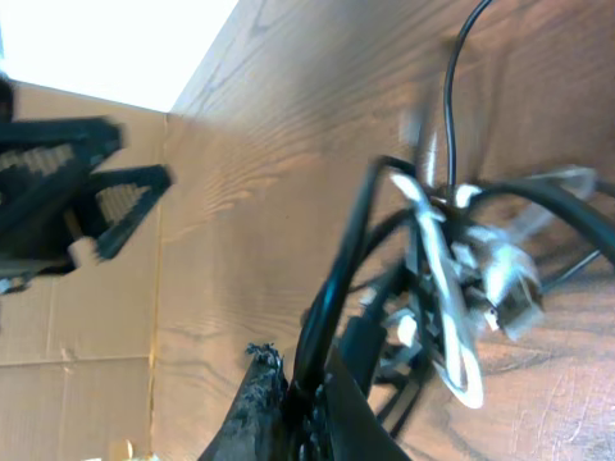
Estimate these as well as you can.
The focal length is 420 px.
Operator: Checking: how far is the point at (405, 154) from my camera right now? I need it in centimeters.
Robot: The camera is 32.2 centimeters from the point at (405, 154).
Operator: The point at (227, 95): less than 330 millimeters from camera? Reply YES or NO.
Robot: NO.
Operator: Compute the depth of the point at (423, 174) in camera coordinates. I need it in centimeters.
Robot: The camera is 30.5 centimeters from the point at (423, 174).
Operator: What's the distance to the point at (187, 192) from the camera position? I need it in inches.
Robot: 32.1 inches from the camera.
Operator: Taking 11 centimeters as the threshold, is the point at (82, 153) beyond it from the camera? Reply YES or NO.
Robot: YES.
